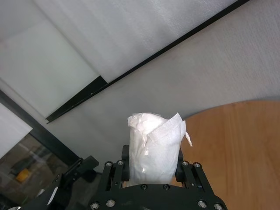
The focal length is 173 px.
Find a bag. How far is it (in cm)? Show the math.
Pixel: (155, 147)
Endpoints: (129, 148), (180, 147)
Size in pixels = √((180 - 129)² + (148 - 147)²) = 51 px
Actual size ≈ 4.1 cm
Distance from the camera = focal length · actual size / size in pixels = 173 · 4.1 / 51 = 13.9 cm
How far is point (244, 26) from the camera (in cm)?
36.0
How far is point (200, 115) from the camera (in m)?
0.564
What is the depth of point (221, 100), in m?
0.520
